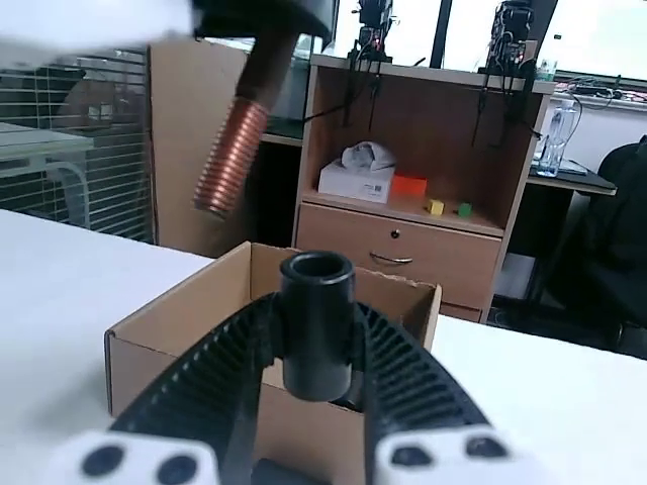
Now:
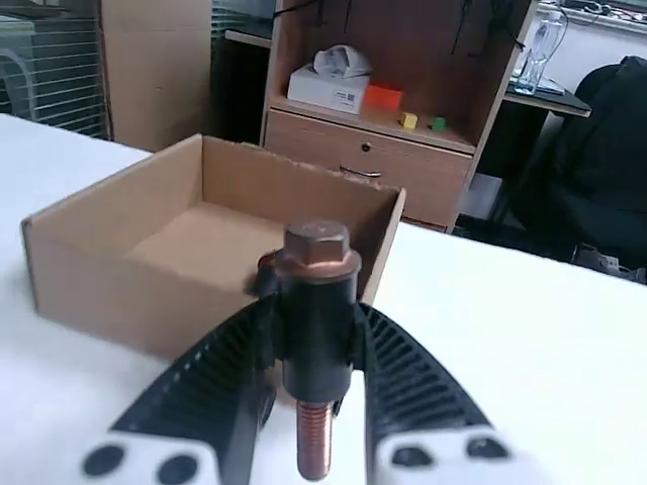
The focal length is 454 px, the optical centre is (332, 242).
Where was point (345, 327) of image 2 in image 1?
on the gripper
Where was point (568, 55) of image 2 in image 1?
[586, 137]
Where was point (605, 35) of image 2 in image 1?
[619, 117]
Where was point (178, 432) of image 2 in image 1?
on the gripper
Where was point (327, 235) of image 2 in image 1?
moved
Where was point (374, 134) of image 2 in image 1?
[403, 222]
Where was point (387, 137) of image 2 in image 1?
[416, 224]
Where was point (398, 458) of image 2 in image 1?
on the gripper
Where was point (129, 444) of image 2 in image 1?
on the gripper
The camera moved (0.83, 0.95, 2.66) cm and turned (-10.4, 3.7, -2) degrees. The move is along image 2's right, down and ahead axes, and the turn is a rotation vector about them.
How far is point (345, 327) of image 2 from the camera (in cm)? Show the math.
Match in image 1: it moves with the camera, so can't triangulate
Depth by eye ~ 12.5 cm
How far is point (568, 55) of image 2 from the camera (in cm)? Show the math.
Match in image 1: (586, 137)
Lens distortion: small
Without the rotation = (586, 137) rotated by (10.4, -3.7, 2) degrees = (567, 60)
Parallax in y = 60 - 55 = 5 px, too small to triangulate
Depth by eye ~ 200.2 cm
